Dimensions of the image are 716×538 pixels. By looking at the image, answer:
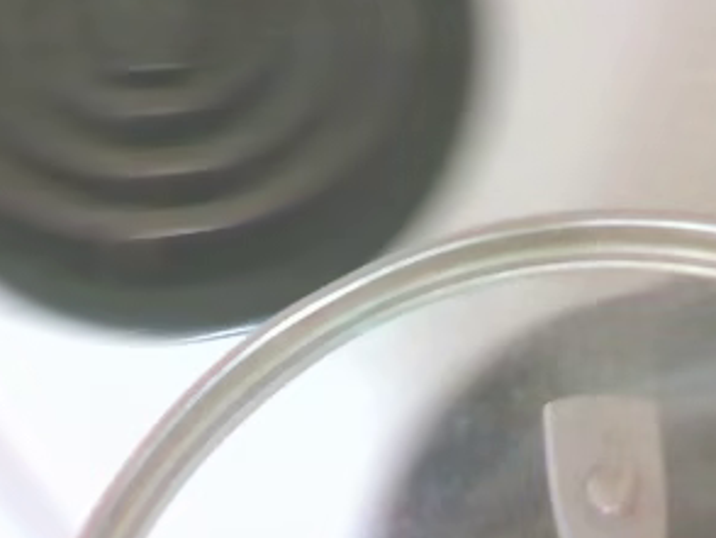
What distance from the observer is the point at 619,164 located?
367 mm

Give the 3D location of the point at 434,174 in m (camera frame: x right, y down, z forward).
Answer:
(0.019, -0.024, 0.363)

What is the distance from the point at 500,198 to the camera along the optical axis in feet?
1.197

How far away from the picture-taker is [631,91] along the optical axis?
372mm

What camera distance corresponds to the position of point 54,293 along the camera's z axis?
357mm

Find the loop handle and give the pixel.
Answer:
(605, 505)

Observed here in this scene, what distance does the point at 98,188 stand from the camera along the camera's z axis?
0.361 metres

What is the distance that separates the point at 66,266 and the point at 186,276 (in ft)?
0.097

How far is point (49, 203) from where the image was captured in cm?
35.8

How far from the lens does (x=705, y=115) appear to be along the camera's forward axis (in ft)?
1.214

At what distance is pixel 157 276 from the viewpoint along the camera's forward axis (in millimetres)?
358

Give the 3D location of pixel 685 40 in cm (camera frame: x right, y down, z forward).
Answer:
(8.4, -5.9, 37.5)
